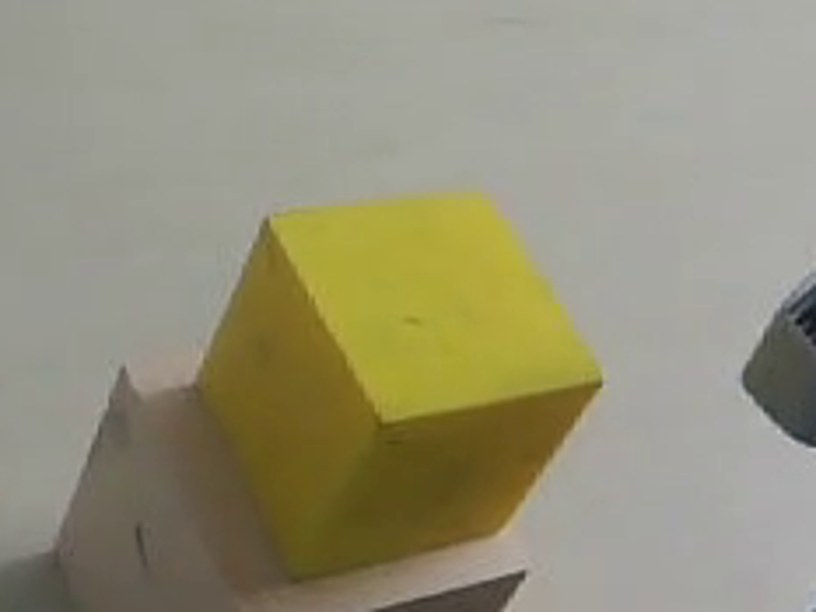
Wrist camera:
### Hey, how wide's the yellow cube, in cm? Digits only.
7.9

